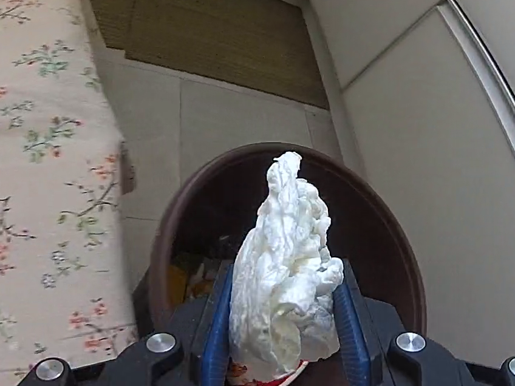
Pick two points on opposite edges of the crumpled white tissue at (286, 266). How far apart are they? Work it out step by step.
Actual size ≈ 3.3 cm
Endpoints: (234, 263), (342, 270)
Apparent size = sqrt((342 - 234)^2 + (270 - 263)^2) = 108 px
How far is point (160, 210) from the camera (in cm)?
54.4
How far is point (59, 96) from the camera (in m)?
0.26
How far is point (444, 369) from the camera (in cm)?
6.4
